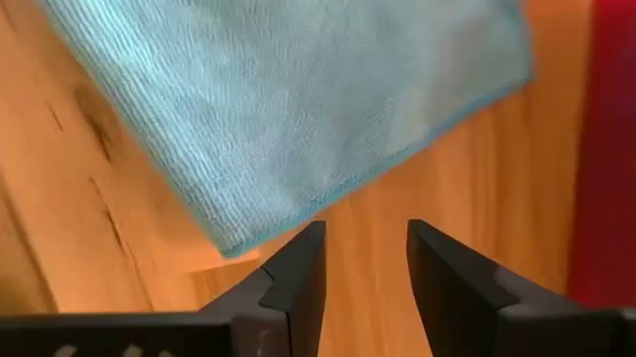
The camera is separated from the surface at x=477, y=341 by 6.4 cm.
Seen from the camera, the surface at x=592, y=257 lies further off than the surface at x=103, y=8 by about 4.2 cm.
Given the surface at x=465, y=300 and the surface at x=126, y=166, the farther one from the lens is the surface at x=126, y=166.
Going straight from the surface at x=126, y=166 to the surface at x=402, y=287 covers 13.6 cm.
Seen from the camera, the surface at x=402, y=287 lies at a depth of 17.9 cm.
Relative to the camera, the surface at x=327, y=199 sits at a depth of 16.5 cm.
